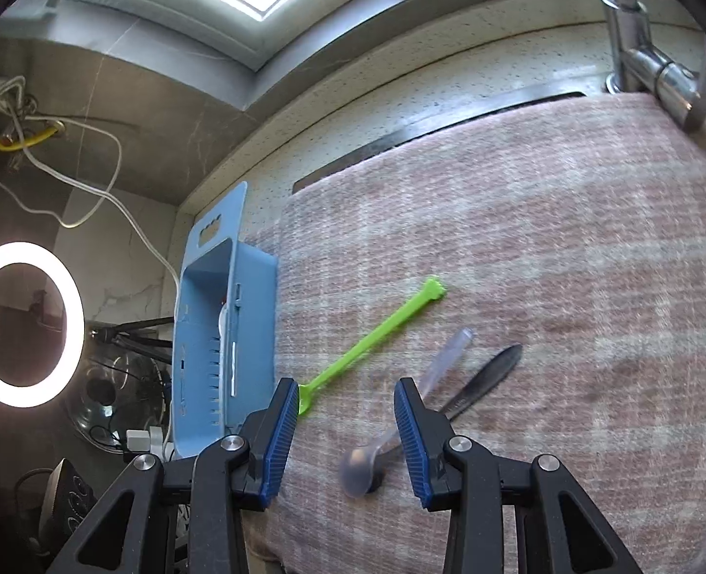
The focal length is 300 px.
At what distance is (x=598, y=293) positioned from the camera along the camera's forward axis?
119 millimetres

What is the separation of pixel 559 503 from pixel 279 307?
0.269 metres

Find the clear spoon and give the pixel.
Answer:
(369, 457)

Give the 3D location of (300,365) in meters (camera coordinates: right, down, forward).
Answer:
(-0.045, 0.067, 0.251)

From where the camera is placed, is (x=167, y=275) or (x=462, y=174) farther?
(x=167, y=275)

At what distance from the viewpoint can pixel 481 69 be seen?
9.13 inches

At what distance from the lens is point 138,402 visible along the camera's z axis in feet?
1.835

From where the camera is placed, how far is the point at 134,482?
4.9 cm

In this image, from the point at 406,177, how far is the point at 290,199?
5.48 inches

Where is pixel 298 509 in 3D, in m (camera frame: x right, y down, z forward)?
(-0.049, 0.202, 0.218)

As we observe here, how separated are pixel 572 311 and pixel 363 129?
29.3 cm

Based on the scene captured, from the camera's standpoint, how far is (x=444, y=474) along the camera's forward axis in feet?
0.218

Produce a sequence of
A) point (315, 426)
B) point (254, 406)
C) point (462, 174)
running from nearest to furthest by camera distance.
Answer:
point (462, 174), point (315, 426), point (254, 406)

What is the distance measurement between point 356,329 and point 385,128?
22.3 cm

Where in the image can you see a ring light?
[21, 323]

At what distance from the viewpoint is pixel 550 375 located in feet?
0.428

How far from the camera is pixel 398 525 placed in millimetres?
162

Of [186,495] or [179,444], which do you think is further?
[179,444]

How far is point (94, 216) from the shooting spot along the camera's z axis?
447mm

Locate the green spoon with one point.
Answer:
(374, 340)

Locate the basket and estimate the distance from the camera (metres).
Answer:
(227, 340), 0.247 metres
